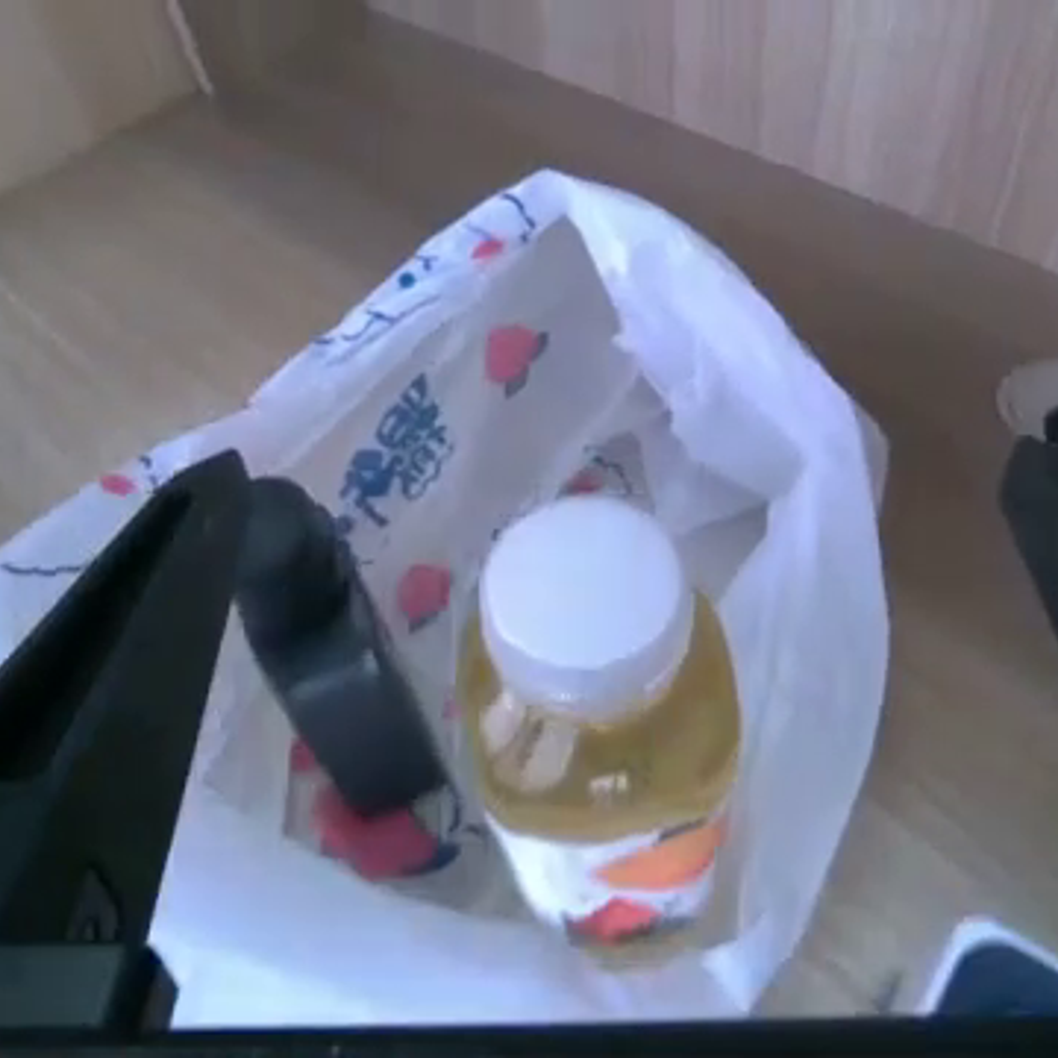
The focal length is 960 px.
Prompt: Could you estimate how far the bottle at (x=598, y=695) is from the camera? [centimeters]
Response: 17.1 centimeters.

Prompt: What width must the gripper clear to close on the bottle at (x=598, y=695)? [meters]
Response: 0.057 meters.

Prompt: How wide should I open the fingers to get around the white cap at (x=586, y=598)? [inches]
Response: 1.5 inches.

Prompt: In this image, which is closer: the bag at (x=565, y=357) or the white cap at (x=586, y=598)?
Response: The white cap.

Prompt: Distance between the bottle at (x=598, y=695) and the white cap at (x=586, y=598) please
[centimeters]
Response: 1.7 centimeters.

